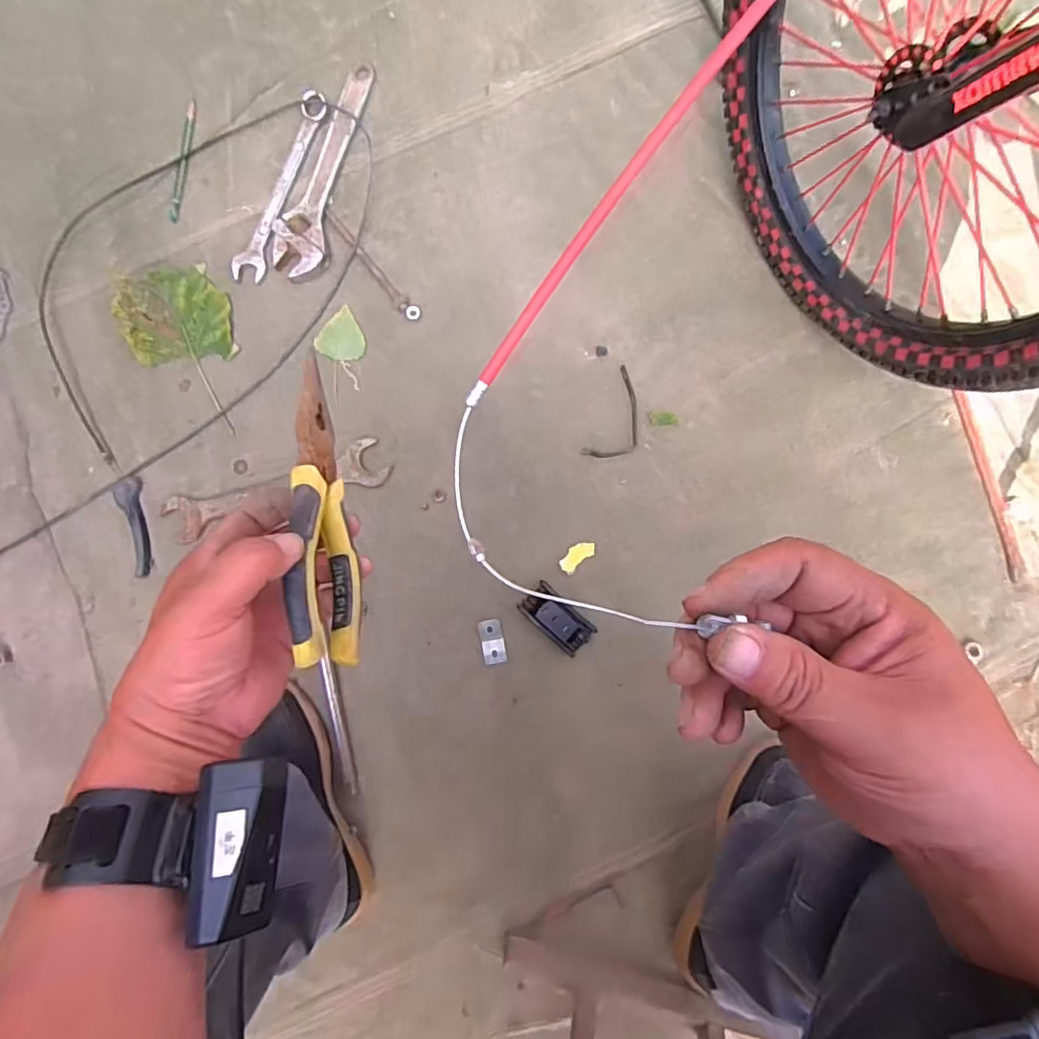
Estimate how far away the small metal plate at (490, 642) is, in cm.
68.4
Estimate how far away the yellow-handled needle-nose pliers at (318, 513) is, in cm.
33.5
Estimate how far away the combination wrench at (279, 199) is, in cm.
71.2
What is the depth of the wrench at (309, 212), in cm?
70.8
